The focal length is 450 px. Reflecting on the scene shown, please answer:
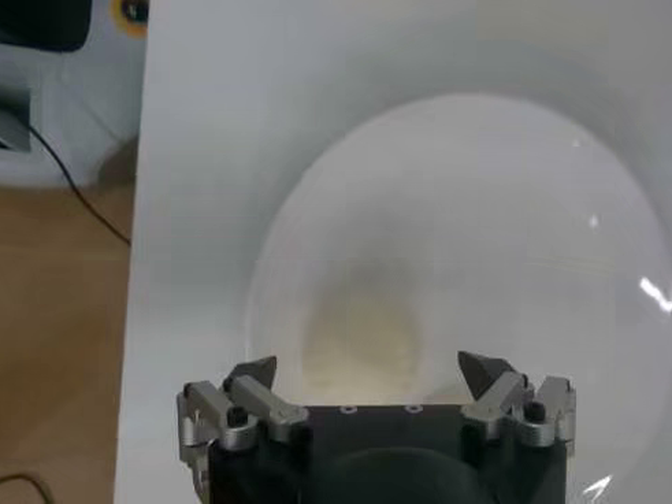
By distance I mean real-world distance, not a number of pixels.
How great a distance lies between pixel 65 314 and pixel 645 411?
111.9 cm

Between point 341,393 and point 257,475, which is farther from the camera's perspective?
point 341,393

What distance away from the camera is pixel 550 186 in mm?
324

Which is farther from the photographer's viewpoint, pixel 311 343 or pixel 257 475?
pixel 311 343

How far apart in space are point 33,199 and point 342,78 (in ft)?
3.27

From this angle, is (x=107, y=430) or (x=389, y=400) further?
(x=107, y=430)

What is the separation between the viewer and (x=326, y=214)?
0.986 feet

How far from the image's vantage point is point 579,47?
1.103 feet

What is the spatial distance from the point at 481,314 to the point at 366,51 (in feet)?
0.67

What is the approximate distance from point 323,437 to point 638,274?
0.29 m

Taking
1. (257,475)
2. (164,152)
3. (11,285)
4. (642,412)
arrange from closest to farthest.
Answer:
1. (257,475)
2. (164,152)
3. (642,412)
4. (11,285)

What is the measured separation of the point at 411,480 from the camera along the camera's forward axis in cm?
12.6

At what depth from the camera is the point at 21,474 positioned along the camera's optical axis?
41.10 inches

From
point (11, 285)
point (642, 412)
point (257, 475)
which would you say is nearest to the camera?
point (257, 475)

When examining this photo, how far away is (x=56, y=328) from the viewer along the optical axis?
1.05 metres

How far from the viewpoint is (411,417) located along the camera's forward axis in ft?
0.53

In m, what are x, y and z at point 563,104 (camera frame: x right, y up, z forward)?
(0.172, 0.111, 0.335)

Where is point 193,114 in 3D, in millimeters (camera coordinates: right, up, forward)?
(-94, 91, 303)

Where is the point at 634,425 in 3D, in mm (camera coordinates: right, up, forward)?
(231, -134, 336)

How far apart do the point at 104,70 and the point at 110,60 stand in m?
0.02

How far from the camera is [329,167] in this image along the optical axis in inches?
11.48

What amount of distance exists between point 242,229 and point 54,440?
41.44 inches

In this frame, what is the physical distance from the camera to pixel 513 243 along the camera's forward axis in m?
0.33
